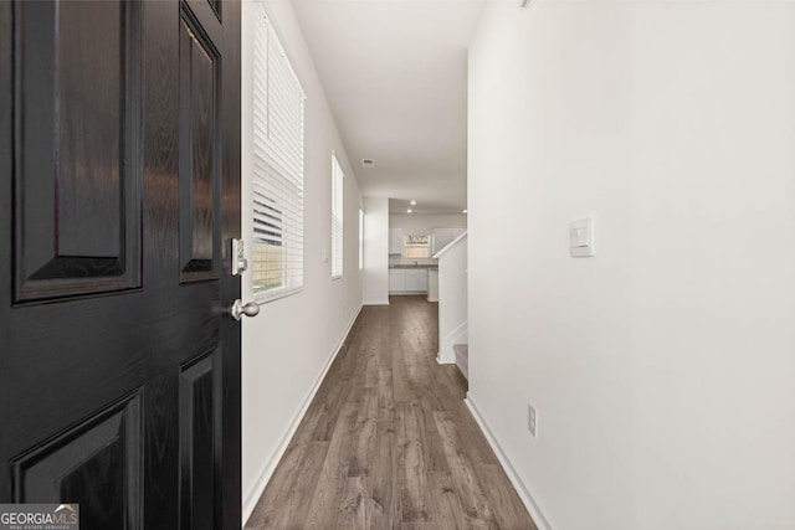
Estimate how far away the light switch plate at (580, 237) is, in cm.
116.5
